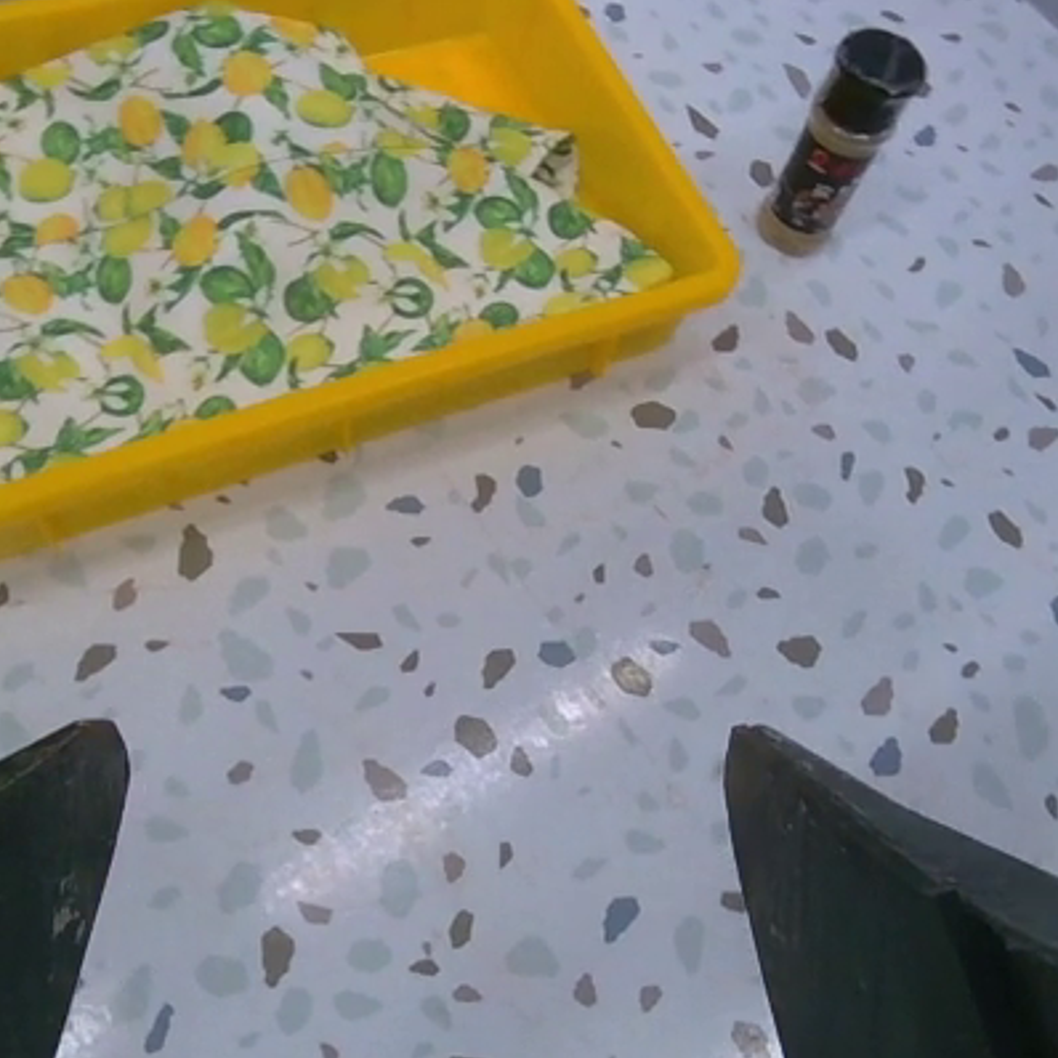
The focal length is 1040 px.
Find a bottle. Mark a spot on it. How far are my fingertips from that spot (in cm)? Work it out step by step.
Where the fingertips would meet: pixel (422, 749), depth ≈ 14.8 cm
Bottle: pixel (878, 70), depth ≈ 44.4 cm
Ahead = object depth - fingertip depth = 44.4 - 14.8 = 29.6 cm
Right of the fingertips ≈ 18.1 cm
Down from the fingertips ≈ -24.4 cm
Straight-line distance = √(ahead² + right² + down²) = √(29.6² + 18.1² + (-24.4)²) = 42.4 cm
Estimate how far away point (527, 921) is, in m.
0.39
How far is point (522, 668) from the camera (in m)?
0.43
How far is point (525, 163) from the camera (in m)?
0.50
